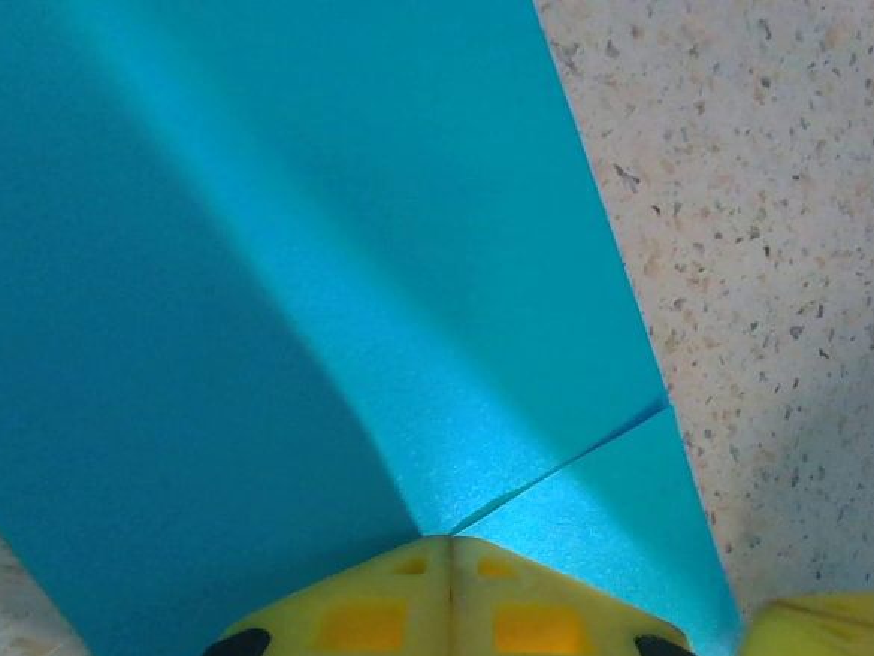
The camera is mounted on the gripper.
Question: The cyan-blue paper at (301, 302): offset from the fingertips, in the hand frame (metres)?
Answer: left by 0.021 meters, up by 0.043 meters, forward by 0.007 meters

